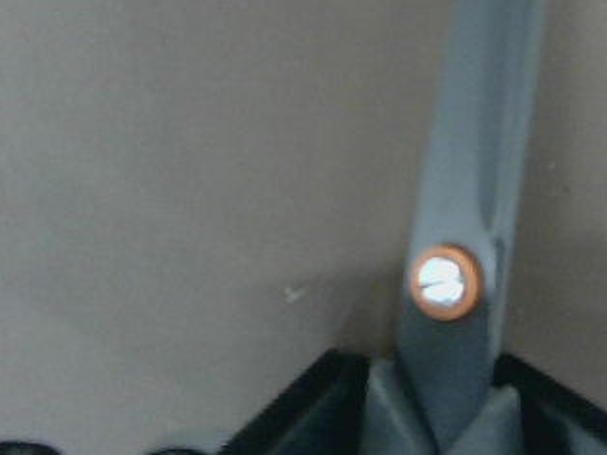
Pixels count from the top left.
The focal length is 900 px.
Along the camera's viewing axis, the spot at pixel (127, 373) is 15.2 cm out.
The spot at pixel (473, 279) is at a depth of 13.0 cm.
The spot at pixel (548, 267) and the spot at pixel (473, 279) sit about 1.5 cm from each other.
The spot at pixel (233, 202) has a depth from the camera of 14.1 cm.
The range from the camera to the spot at pixel (559, 335) is 14.0 cm.
From the viewpoint of this photo, the spot at pixel (387, 235) is 13.9 cm away.
